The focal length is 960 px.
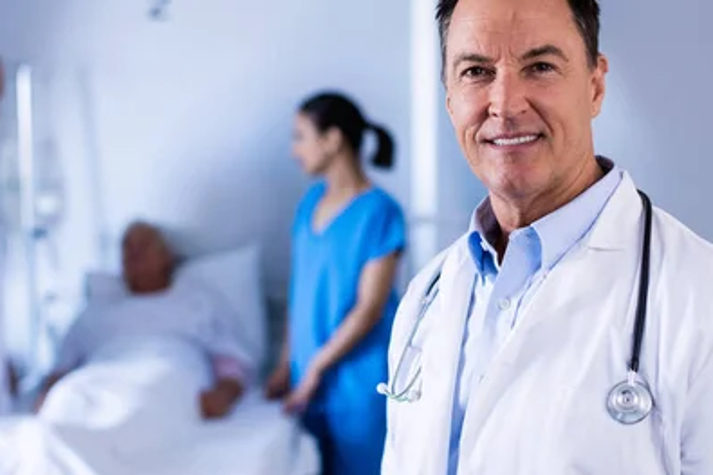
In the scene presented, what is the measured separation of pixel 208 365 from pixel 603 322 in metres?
1.94

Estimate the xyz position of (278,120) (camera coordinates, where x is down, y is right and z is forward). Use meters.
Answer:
(-0.38, -0.25, 3.06)

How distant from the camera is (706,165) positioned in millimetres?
1724

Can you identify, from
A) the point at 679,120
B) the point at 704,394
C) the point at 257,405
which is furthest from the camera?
the point at 257,405

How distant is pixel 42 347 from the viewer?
123 inches

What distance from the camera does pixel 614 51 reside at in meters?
1.76

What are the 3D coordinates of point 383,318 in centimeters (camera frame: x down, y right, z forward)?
(22, 7, 256)

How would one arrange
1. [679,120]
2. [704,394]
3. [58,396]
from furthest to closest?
[58,396] → [679,120] → [704,394]

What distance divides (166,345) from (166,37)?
102 centimetres

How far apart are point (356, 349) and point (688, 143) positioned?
1115mm

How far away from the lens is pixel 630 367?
0.96 m

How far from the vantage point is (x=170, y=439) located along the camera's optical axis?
7.51ft

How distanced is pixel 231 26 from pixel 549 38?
2.14 metres

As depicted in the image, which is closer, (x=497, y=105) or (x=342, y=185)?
(x=497, y=105)

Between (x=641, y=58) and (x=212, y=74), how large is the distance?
165 centimetres

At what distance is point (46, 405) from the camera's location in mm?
2269

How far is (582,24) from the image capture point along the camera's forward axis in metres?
1.06

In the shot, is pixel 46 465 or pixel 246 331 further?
pixel 246 331

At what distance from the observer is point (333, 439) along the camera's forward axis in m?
2.58

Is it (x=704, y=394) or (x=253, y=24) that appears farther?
(x=253, y=24)

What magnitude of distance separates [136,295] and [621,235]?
7.04ft

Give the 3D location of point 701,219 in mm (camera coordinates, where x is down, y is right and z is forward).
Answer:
(-33, 621, 1741)

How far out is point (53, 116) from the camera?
3.09m
